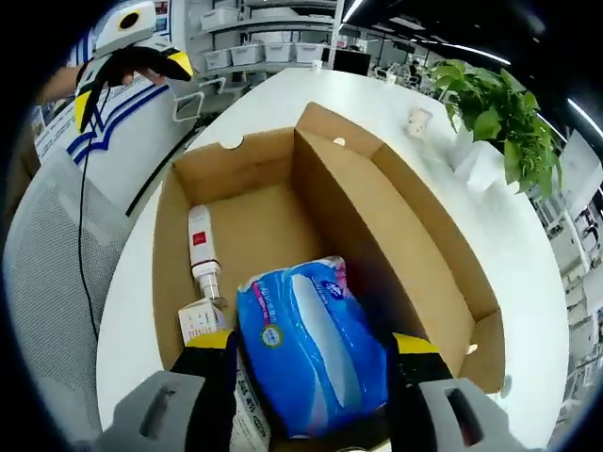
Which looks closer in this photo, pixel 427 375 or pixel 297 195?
pixel 427 375

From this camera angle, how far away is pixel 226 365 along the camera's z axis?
0.07 meters

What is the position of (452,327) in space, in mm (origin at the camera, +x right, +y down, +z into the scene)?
(119, 71, 126)

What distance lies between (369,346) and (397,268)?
59 mm

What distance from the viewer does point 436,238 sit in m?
0.22

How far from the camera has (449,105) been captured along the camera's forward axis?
0.34m

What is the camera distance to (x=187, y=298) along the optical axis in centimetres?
14.1

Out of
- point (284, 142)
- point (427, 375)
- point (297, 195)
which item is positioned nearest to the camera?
point (427, 375)

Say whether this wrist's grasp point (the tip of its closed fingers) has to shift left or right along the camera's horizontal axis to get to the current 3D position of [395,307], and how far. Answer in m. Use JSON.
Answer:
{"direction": "right", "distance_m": 0.046}

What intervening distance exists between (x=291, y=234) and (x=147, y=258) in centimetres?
19.6

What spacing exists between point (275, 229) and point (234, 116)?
396mm

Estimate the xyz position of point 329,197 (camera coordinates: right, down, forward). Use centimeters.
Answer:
(1.6, -4.2, 18.1)

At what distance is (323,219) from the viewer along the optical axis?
20.6 centimetres

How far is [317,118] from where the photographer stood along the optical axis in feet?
0.68

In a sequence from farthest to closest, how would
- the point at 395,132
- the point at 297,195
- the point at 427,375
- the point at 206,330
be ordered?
the point at 395,132, the point at 297,195, the point at 206,330, the point at 427,375

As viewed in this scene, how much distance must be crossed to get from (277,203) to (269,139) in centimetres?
8.4

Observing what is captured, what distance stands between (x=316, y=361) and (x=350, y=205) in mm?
117

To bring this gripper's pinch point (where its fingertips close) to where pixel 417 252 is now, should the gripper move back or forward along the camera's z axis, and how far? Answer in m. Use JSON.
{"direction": "forward", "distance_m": 0.038}

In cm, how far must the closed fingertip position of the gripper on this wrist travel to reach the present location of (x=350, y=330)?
1.7

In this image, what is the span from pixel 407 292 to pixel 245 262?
16.1cm

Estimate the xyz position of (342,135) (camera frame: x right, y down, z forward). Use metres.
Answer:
(0.042, -0.147, 0.241)

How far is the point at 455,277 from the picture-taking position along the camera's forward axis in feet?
0.65

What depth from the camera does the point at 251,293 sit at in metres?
0.15

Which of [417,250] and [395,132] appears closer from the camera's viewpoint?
[417,250]

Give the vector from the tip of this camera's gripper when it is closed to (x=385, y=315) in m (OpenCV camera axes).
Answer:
(0.044, -0.001, 0.007)

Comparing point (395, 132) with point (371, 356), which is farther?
point (395, 132)

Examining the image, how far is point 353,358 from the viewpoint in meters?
0.12
